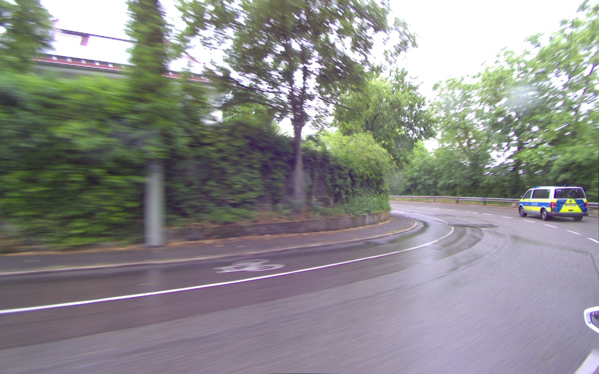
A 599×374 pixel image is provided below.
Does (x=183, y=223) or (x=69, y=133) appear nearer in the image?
(x=69, y=133)

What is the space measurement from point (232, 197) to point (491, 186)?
3744cm

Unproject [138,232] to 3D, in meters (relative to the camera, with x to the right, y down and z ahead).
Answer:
(-4.20, 1.05, 7.88)

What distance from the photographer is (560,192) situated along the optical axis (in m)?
17.4

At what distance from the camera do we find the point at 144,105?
7.25 meters

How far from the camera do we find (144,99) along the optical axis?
739 cm

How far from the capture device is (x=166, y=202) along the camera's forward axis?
28.0 ft

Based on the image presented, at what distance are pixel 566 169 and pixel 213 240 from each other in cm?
2801

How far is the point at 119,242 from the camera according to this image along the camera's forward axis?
751 cm

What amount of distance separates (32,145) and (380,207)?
14993 millimetres

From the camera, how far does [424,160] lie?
146 ft

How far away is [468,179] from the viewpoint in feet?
121

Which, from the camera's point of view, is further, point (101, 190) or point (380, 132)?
point (380, 132)

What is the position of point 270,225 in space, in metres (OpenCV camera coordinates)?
(-1.03, 1.16, 10.15)

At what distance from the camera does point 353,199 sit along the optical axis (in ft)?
48.2

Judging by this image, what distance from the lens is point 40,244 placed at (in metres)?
6.83

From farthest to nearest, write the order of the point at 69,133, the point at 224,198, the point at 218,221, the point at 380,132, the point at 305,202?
the point at 380,132, the point at 305,202, the point at 224,198, the point at 218,221, the point at 69,133

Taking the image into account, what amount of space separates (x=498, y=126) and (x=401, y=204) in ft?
39.3

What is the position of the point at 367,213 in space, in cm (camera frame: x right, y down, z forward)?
(324, 114, 1519)

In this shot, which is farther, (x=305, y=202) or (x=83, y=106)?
(x=305, y=202)

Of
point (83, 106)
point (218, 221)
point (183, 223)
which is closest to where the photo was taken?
point (83, 106)

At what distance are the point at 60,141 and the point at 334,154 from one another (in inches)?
384

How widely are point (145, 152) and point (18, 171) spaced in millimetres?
2537
